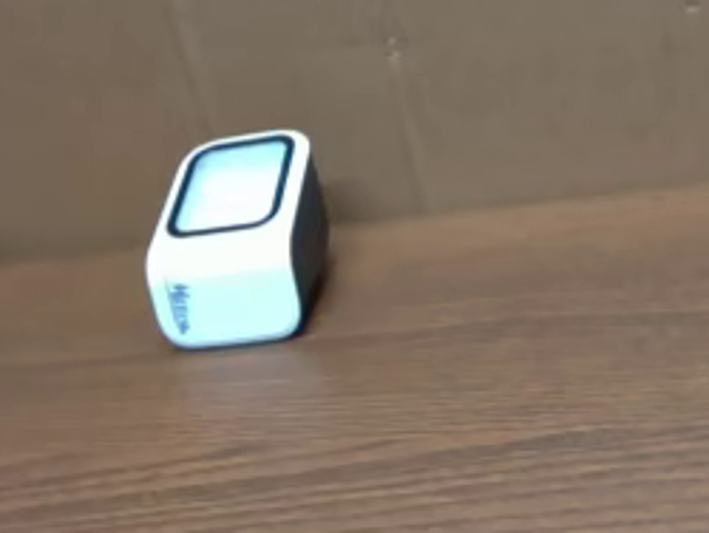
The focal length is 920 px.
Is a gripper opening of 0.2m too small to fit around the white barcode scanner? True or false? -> False
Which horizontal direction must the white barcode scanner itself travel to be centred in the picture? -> Right
